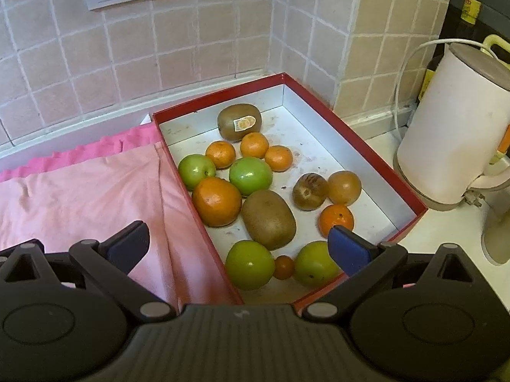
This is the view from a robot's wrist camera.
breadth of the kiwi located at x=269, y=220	2.0 inches
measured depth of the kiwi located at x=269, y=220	11.3 inches
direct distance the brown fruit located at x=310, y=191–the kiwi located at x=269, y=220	2.7 inches
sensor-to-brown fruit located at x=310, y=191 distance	12.8 inches
